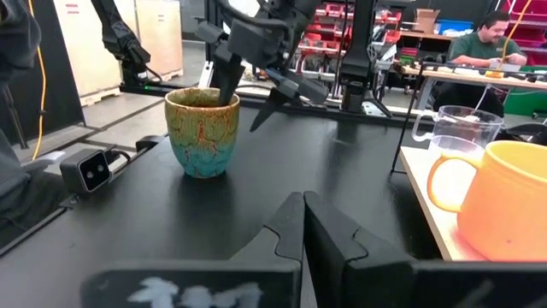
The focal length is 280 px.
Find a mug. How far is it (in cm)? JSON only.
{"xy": [202, 123], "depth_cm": 35.2}
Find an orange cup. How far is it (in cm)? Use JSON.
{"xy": [502, 210], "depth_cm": 22.0}
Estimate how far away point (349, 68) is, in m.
0.637
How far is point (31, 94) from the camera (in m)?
1.990
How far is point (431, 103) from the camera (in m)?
2.365
